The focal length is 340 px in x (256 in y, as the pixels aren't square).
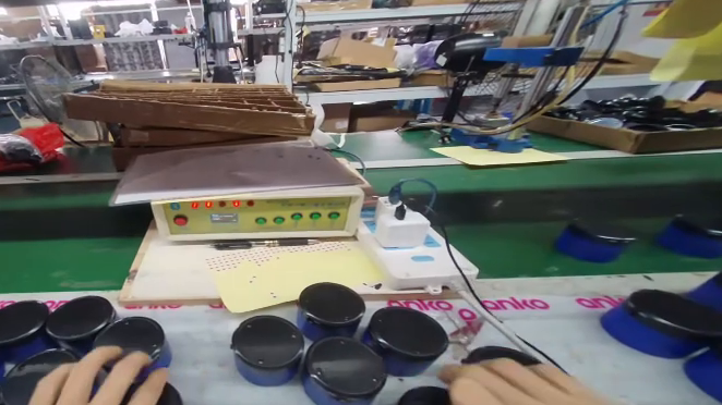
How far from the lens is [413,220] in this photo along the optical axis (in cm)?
41.5

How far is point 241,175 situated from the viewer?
43.0 centimetres

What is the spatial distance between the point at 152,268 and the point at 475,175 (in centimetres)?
70.5

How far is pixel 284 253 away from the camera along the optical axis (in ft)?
1.420

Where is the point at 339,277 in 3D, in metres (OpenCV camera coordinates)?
(-0.025, 0.114, 0.405)

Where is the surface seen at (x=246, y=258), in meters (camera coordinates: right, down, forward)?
(-0.138, 0.094, 0.408)

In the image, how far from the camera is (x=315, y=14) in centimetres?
167.0

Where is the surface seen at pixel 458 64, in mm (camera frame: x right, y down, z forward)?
(288, -595, 1327)

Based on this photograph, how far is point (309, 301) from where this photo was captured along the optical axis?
320 mm

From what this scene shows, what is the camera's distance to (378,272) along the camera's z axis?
0.425m

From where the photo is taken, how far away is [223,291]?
13.55 inches

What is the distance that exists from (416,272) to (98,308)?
322 millimetres

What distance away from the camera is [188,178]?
16.21 inches

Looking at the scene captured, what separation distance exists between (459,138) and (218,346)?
0.916m

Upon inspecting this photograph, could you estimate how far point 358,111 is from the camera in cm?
272.1

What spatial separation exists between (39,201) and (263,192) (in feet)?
2.409
